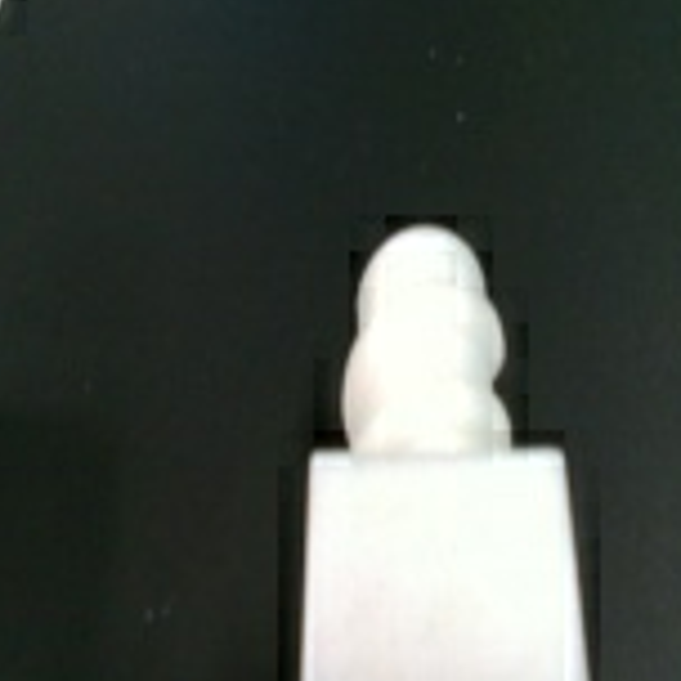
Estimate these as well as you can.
farther from camera: the surface at [387, 293] than the surface at [60, 620]? Return a boolean.
false
Tell me how far into the scene the surface at [481, 392] sits, measured from the camera.
approximately 8.9 centimeters
Camera-to-surface at [392, 87] range?
approximately 15.2 centimeters
Depth to the surface at [656, 369], please.
approximately 12.4 centimeters
From this vantage point, how far off is the surface at [230, 172]?
approximately 14.4 centimeters
Tell me if the surface at [105, 105] is nearer to the camera than 30 centimeters. Return a boolean.
true
Tell me how far it is between the surface at [230, 172] and the surface at [387, 293].
approximately 6.2 centimeters
